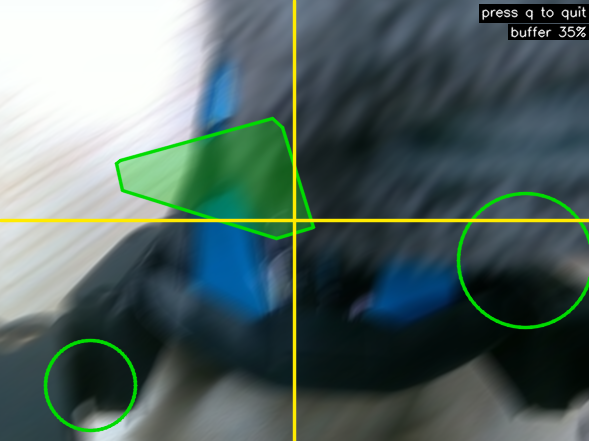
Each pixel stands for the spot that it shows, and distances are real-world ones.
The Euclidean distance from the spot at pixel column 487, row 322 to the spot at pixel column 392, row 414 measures 1.5 inches.
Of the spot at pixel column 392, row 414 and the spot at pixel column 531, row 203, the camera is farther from the spot at pixel column 392, row 414.
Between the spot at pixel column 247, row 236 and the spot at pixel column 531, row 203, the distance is 1.9 inches.
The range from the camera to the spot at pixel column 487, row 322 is 2.6 inches.
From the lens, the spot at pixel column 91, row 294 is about 2.4 inches away.
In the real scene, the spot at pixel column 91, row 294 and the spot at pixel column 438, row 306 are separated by 2.3 inches, point to point.
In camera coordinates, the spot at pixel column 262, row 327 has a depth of 2.4 inches.
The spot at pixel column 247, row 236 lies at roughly 2.9 inches from the camera.
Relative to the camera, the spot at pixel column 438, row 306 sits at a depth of 2.7 inches.
